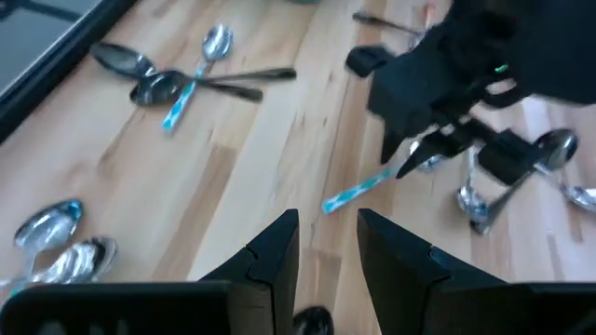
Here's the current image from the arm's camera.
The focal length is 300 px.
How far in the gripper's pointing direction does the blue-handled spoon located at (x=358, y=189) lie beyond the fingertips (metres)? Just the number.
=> 0.207
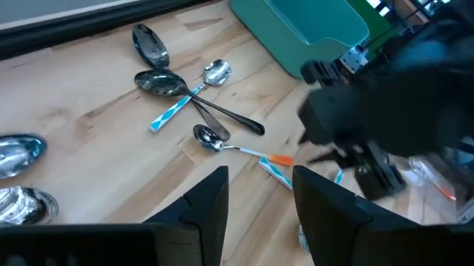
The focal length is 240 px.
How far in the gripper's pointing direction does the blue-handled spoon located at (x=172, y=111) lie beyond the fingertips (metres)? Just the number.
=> 0.204
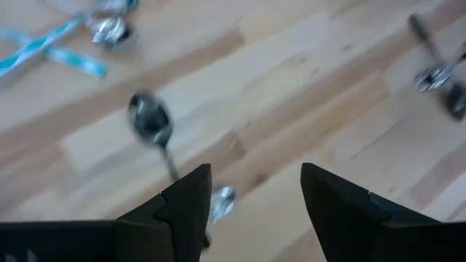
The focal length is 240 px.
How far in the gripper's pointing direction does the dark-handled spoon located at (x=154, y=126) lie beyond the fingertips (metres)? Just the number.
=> 0.165
